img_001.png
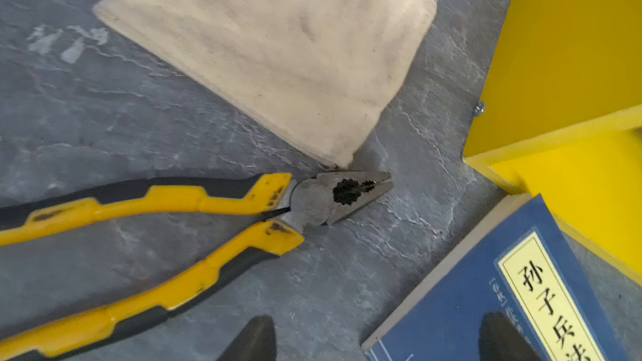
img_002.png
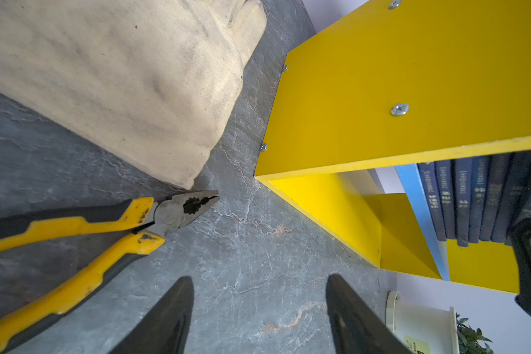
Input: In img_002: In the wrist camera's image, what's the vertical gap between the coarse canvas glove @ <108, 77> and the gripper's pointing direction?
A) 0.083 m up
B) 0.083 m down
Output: A)
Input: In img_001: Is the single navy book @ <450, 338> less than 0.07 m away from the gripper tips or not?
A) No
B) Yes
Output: A)
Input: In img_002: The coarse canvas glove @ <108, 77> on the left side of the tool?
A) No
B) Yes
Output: B)
